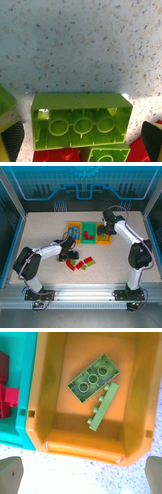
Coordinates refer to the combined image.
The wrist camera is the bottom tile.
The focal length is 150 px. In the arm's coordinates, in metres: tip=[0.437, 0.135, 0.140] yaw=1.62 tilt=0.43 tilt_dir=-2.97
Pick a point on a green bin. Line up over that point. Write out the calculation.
Green bin: pixel (28, 373)
Spot straight below the gripper: (88, 430)
Gap right in the image ~ -0.054 m
Gap up in the image ~ 0.067 m
Image right, in the arm's axes = (cos(yaw), sin(yaw)) = (cos(1.62), sin(1.62)) = (-0.049, 0.999)
Image up, in the arm's axes = (-sin(yaw), cos(yaw)) = (-0.999, -0.049)
Move = gap right * image right + gap up * image up = -0.054 * (-0.049, 0.999) + 0.067 * (-0.999, -0.049) = (-0.064, -0.057) m
New position = tip + move = (0.437, 0.135) + (-0.064, -0.057) = (0.373, 0.078) m
Distance to move = sqrt((-0.064)**2 + (-0.057)**2) = 0.086 m
Lined up to begin with (within 0.02 m)? 0.086 >= 0.02, so no
